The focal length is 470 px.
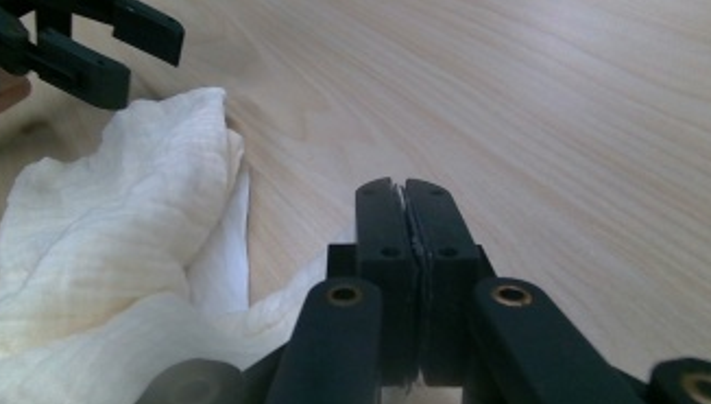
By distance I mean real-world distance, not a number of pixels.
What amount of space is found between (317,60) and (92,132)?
0.478 ft

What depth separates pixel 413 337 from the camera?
0.082m

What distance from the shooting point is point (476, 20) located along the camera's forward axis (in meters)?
0.264

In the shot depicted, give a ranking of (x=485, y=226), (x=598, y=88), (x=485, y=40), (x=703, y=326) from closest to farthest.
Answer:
1. (x=703, y=326)
2. (x=485, y=226)
3. (x=598, y=88)
4. (x=485, y=40)

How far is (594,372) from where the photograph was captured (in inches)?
2.18

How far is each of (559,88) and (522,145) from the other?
3.9cm

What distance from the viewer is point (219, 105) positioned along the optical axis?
9.52 inches

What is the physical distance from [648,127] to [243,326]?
0.179 meters

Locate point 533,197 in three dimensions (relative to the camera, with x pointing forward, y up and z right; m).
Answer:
(0.185, 0.002, 0.070)

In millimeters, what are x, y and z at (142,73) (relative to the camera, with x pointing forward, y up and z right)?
(322, 88, -146)

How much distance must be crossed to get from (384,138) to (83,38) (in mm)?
299

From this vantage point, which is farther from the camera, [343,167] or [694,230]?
[343,167]

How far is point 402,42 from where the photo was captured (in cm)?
26.9

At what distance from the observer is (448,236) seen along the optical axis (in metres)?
0.084

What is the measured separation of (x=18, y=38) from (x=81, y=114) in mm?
119

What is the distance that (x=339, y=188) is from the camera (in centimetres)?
21.2

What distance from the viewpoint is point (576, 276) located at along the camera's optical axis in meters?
0.162

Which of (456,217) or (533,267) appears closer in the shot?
(456,217)

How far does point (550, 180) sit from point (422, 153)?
0.183ft

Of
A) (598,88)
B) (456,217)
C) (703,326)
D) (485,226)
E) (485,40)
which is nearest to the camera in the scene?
(456,217)

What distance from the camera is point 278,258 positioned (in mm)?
197

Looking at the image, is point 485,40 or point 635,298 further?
point 485,40

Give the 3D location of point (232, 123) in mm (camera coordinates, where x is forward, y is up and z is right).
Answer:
(261, 44, -68)
